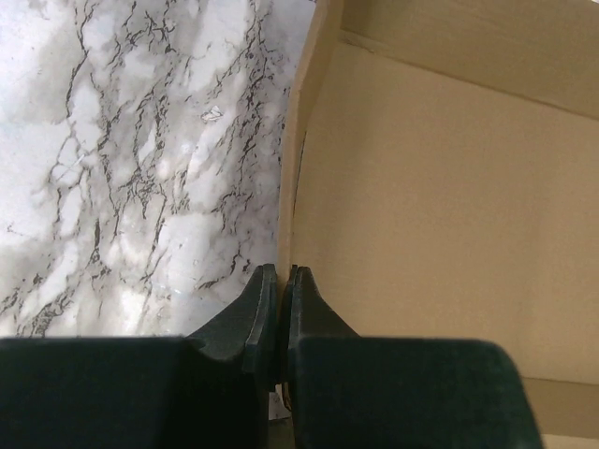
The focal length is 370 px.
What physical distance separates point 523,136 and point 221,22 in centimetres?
20.6

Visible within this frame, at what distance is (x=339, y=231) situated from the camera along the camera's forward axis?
0.207 m

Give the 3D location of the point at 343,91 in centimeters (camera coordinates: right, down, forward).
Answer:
(2.5, -8.3, 22.0)

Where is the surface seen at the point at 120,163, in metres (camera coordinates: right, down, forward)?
(-0.093, -0.033, 0.185)

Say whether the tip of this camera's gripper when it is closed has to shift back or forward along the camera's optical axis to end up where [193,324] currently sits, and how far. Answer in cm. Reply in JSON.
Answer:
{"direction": "forward", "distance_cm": 3.5}

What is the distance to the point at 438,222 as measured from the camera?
0.721 feet

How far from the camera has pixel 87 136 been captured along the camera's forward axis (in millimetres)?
183

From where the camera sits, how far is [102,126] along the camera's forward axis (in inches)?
7.30

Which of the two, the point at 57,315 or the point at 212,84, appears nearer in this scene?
the point at 57,315

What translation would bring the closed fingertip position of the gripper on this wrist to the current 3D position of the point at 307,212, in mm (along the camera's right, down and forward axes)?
(9, -28, 56)

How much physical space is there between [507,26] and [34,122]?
25.7cm

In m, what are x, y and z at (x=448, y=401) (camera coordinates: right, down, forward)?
(0.012, 0.015, 0.031)

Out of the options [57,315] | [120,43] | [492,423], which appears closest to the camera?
[492,423]

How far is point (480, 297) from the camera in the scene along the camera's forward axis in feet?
0.717

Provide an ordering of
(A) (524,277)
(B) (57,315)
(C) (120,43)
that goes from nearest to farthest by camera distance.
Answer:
(B) (57,315) < (C) (120,43) < (A) (524,277)

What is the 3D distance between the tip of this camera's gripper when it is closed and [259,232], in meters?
0.054

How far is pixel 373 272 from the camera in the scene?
8.19 inches

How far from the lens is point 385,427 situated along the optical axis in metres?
0.029

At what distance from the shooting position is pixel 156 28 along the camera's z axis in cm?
19.9

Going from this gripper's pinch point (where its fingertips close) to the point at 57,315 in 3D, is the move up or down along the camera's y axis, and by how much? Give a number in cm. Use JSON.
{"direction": "down", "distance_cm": 2.2}

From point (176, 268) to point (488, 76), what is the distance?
0.224 meters

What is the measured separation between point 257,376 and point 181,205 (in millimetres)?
138

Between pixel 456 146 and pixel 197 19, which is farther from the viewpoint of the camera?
pixel 456 146

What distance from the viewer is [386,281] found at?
0.209 metres

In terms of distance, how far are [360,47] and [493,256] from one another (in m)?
0.153

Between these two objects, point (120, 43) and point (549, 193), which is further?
point (549, 193)

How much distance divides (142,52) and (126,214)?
0.088 meters
